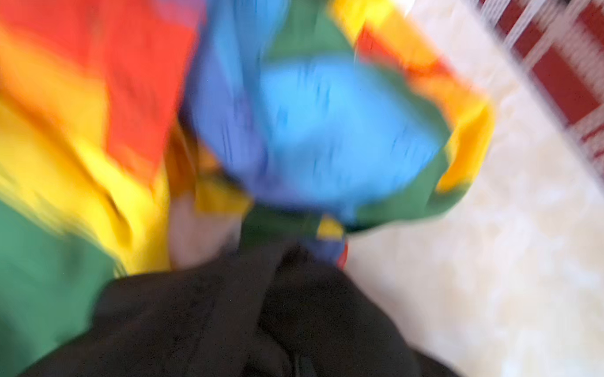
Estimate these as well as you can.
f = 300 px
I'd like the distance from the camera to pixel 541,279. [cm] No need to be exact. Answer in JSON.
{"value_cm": 22}

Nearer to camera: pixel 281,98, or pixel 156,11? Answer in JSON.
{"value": "pixel 156,11"}

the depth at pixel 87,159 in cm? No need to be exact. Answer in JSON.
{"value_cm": 10}

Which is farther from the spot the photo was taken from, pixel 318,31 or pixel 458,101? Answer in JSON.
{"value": "pixel 458,101"}

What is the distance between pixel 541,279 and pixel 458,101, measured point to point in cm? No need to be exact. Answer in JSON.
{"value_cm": 13}

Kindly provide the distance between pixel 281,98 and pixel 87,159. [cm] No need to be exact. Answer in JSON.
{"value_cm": 8}

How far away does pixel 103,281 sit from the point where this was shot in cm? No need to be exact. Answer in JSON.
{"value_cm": 11}

